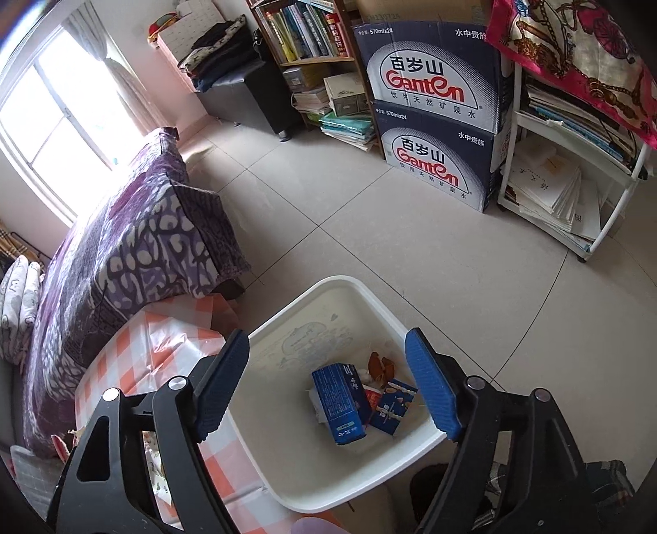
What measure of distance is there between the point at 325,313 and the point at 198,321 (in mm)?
321

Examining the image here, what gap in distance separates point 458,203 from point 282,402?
0.638 m

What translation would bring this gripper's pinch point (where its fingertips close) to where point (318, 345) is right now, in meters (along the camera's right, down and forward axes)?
(-0.017, 0.086, 0.258)

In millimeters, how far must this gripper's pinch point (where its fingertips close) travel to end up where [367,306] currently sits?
171

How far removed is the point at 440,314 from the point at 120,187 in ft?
3.690

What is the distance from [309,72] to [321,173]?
1.405 ft

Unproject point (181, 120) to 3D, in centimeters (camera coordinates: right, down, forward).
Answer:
(-134.5, -134.8, 173.2)

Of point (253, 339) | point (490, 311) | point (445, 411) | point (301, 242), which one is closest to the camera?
point (445, 411)

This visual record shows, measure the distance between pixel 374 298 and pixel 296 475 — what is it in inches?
9.66

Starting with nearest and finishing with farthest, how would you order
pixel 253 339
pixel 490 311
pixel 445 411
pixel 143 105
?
pixel 445 411, pixel 253 339, pixel 490 311, pixel 143 105

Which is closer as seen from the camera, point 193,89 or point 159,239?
point 159,239

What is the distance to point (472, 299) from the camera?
483 millimetres

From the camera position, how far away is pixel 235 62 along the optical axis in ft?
3.575

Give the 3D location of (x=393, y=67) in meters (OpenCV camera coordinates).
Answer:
(0.153, -0.471, 0.442)

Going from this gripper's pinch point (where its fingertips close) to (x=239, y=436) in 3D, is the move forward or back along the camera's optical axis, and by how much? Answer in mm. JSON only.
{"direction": "forward", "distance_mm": 100}

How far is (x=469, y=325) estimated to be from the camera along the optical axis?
1.502 feet

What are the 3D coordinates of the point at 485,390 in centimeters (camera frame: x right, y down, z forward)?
(5.0, 3.9, 6.2)

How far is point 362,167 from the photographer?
803mm

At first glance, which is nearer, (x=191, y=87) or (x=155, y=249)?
(x=155, y=249)

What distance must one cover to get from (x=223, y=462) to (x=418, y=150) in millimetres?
767

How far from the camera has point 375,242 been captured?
636mm

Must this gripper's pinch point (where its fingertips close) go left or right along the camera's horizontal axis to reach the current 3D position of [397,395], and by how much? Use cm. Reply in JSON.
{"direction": "right", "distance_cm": 11.9}

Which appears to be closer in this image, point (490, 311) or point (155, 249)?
point (155, 249)

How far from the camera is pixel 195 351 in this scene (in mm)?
320

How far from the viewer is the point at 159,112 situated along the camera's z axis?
149.8cm

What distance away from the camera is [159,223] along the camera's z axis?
0.417 metres

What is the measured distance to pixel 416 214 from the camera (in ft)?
2.102
